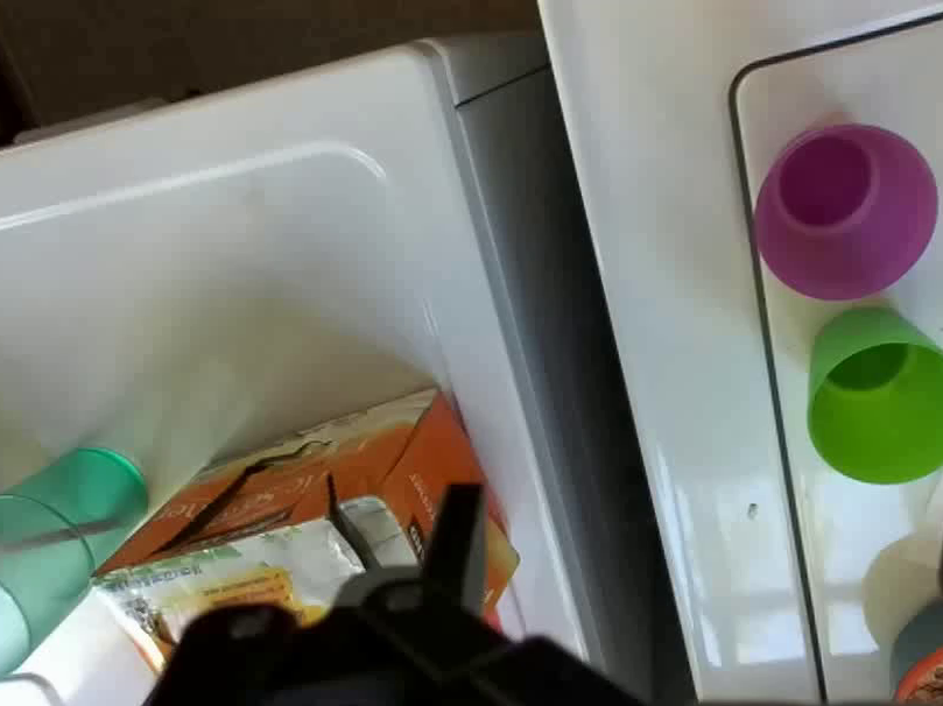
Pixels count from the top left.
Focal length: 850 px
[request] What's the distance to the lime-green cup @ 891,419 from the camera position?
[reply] Roughly 45.2 centimeters
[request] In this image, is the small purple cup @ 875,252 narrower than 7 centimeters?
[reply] No
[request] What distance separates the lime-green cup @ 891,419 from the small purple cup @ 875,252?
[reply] Roughly 9.4 centimeters
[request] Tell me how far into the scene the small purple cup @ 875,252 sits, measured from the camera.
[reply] Roughly 41.0 centimeters
